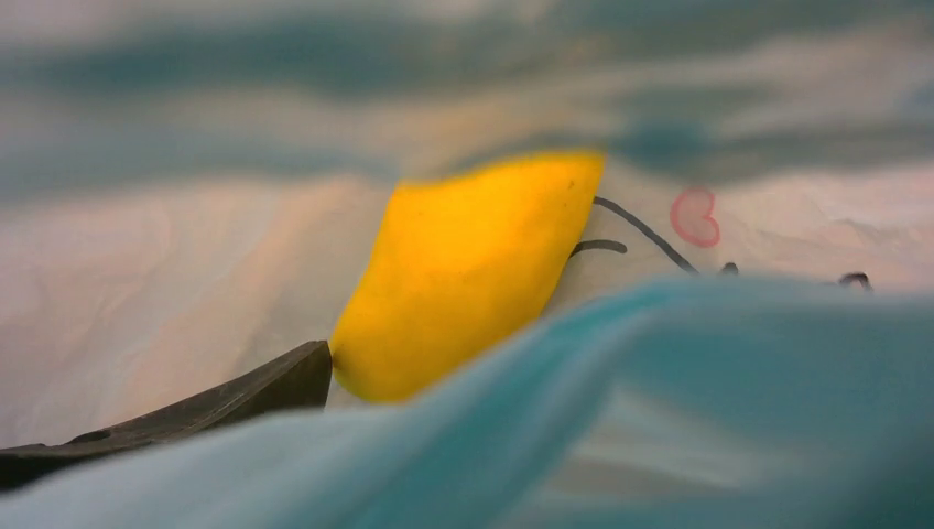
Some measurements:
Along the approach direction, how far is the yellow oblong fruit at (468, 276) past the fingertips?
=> Roughly 20 millimetres
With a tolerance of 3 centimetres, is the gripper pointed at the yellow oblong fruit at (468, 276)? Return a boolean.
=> True
